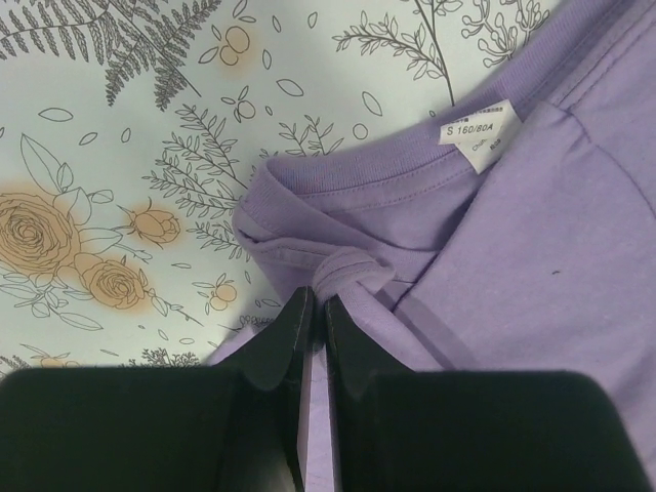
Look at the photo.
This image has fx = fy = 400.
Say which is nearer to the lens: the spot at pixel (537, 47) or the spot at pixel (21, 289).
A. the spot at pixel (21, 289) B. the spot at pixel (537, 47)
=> B
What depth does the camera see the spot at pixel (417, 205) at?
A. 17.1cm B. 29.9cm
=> A
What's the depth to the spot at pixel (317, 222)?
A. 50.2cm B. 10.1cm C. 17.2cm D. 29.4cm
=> C
